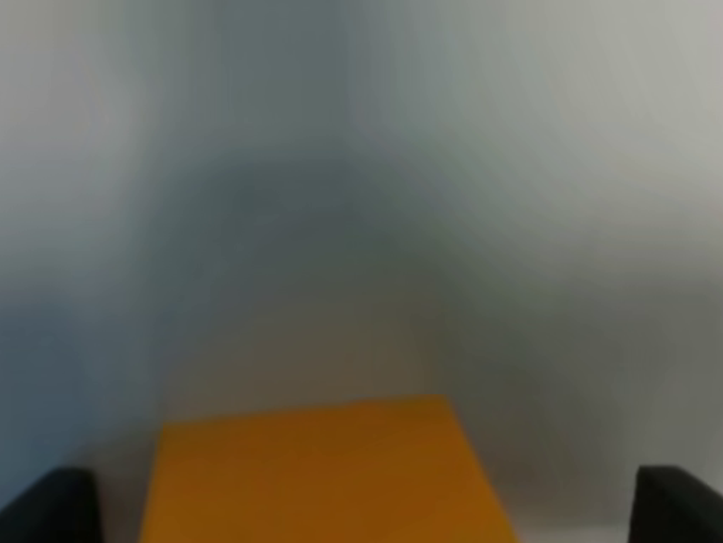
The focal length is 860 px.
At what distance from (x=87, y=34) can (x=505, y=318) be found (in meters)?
0.067

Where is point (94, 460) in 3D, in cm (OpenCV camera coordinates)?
(-3.8, 2.7, 12.2)

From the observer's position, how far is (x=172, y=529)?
0.322 feet

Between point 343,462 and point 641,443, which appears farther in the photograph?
point 641,443

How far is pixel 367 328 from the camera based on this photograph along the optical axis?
0.398ft

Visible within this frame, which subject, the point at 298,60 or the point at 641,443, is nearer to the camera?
the point at 298,60

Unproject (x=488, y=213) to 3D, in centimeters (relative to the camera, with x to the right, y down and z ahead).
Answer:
(1.7, -0.8, 11.8)

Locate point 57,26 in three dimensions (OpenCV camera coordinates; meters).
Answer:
(-0.037, -0.030, 0.105)

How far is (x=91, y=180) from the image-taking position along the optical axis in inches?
4.35

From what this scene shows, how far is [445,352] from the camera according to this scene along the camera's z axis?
124 millimetres

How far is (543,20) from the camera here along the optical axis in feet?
0.370

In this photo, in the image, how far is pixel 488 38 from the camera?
0.369ft

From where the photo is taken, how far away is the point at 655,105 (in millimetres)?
118

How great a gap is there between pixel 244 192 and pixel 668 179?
58mm

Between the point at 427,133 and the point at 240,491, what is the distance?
5.2cm

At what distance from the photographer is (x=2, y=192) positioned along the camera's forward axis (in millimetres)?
109

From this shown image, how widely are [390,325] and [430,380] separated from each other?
0.011 m

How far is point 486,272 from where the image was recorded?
0.121 metres

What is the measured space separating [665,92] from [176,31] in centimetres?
6.5

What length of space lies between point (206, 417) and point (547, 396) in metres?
0.050
